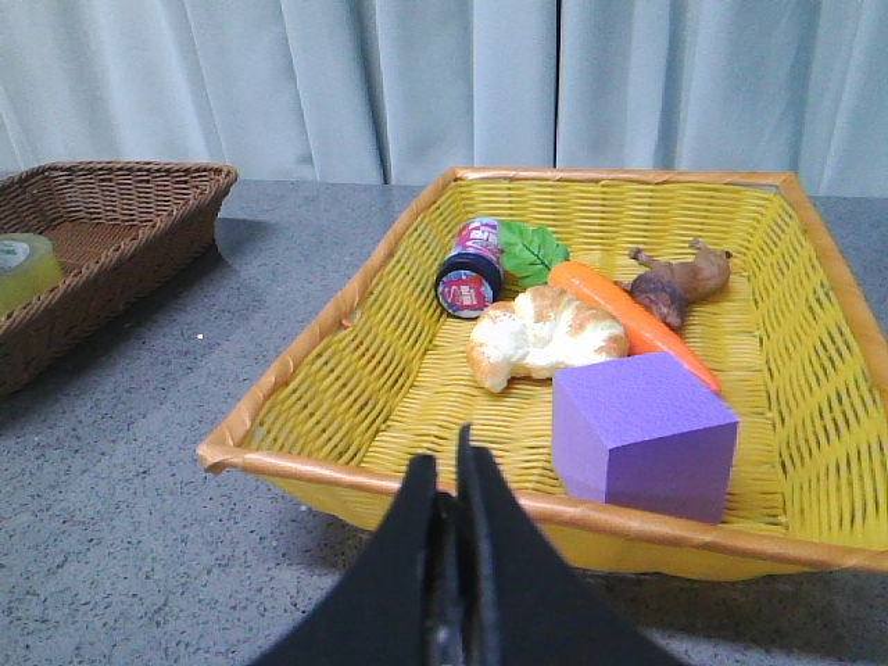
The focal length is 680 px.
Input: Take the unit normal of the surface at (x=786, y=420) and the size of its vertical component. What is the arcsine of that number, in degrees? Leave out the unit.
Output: 25
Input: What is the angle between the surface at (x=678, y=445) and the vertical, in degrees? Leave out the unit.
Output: 5
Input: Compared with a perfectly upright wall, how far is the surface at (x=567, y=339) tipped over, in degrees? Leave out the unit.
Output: 46
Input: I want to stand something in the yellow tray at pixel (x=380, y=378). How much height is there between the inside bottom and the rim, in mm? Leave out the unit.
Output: 65
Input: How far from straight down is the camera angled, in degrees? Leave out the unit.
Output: 58
